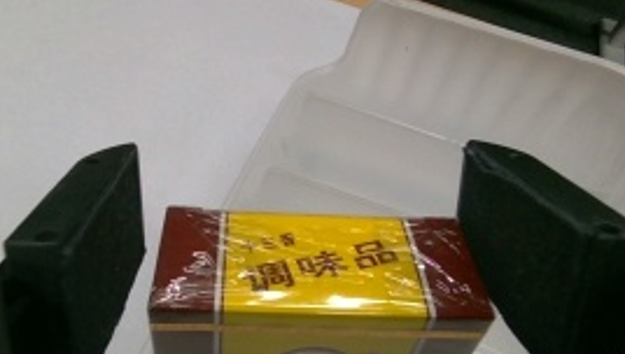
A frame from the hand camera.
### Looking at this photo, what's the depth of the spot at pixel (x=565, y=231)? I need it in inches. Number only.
2.9

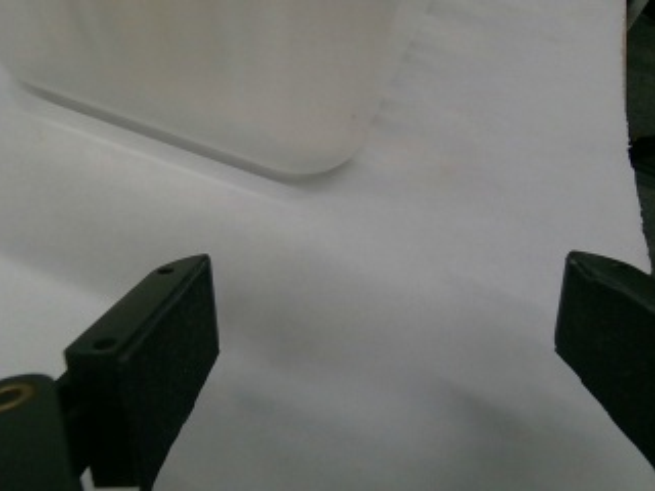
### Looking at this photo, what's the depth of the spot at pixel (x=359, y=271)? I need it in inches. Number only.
5.7

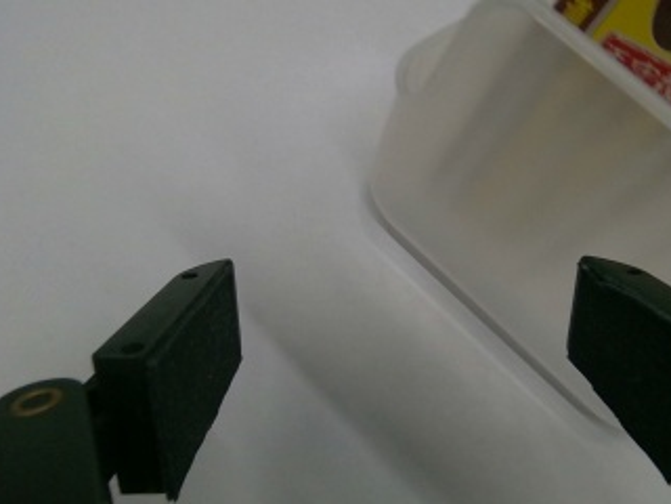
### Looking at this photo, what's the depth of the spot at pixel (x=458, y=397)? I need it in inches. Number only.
5.7

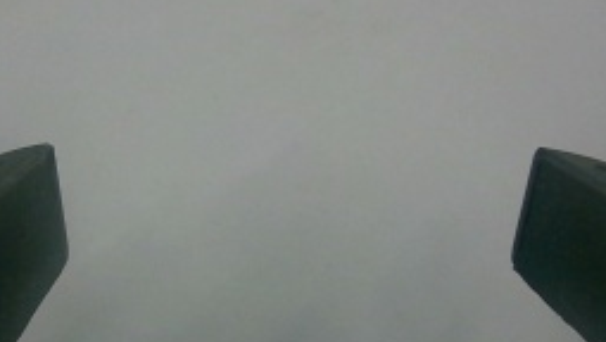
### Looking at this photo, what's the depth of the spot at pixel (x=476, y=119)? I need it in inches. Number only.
7.8

